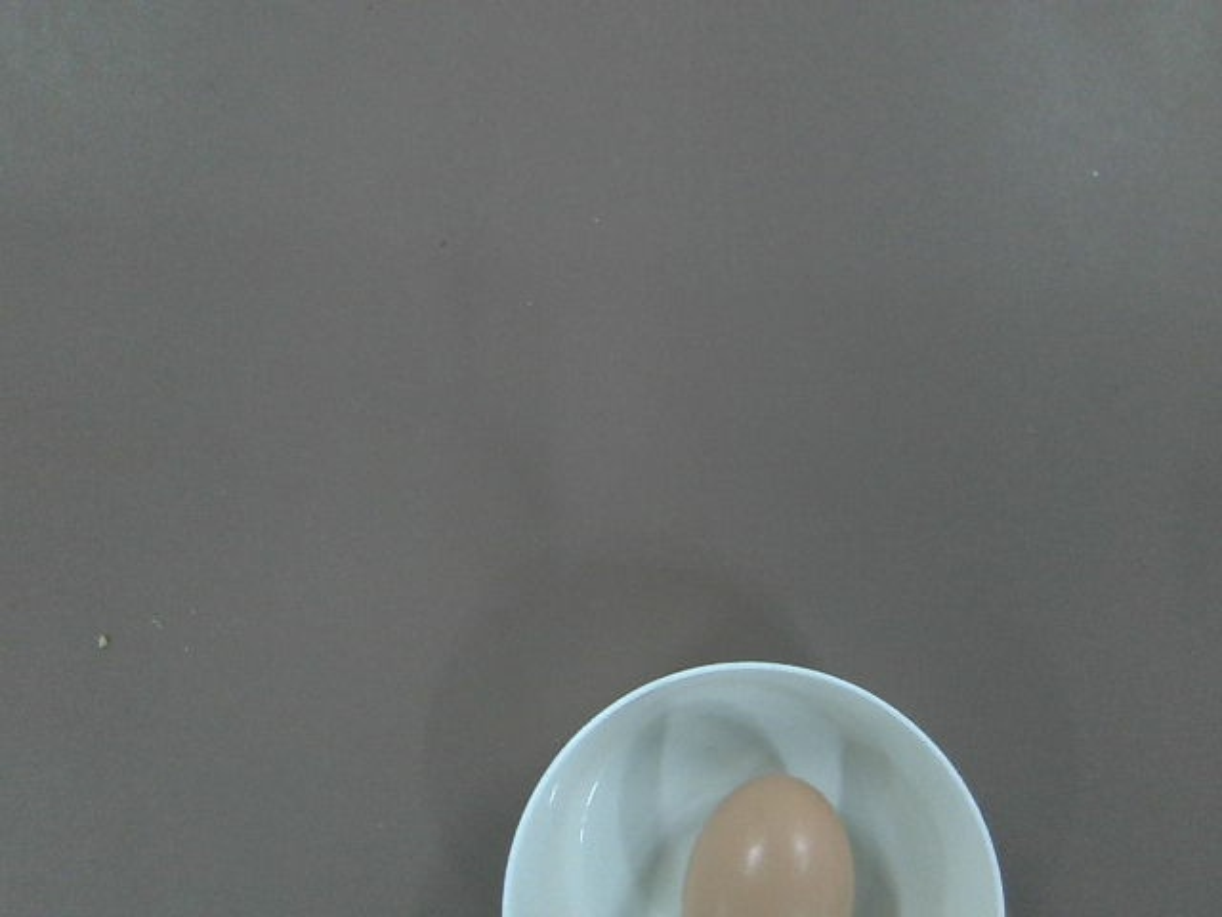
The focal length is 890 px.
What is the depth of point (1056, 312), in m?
0.273
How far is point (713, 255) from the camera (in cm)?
27.5
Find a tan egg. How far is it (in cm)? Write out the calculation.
Position in the image: (770, 858)
Opposite edges: (695, 845), (848, 845)
Size in the image = 848 − 695 = 153 px
True size ≈ 4.0 cm
Depth = focal length × true size / size in the image = 890 × 4.0 / 153 = 23.3 cm
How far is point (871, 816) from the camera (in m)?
0.253
